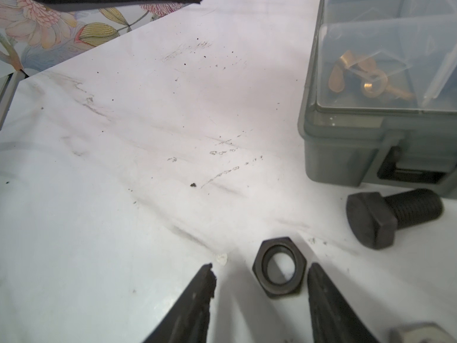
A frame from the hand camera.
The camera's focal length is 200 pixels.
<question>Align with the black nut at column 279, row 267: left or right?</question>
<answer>Right.</answer>
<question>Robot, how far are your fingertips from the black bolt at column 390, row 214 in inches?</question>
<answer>2.6 in.</answer>
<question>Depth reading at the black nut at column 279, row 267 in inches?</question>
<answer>4.1 in.</answer>
